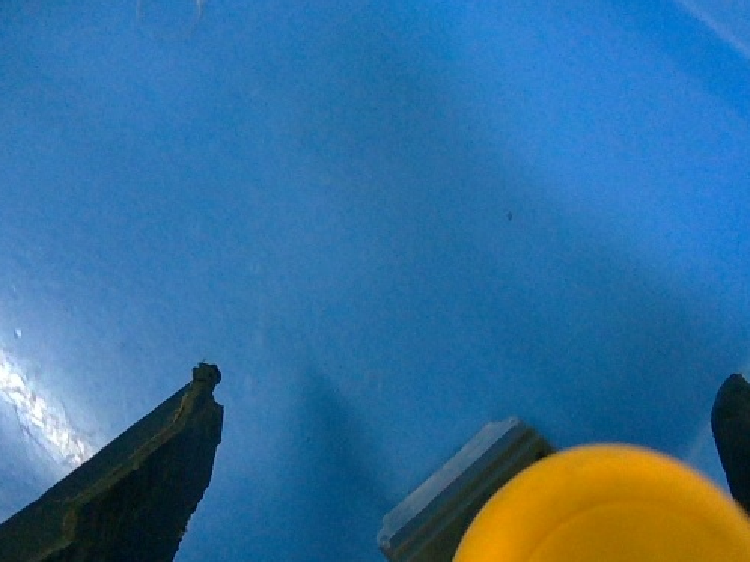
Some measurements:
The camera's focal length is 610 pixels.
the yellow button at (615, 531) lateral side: Right
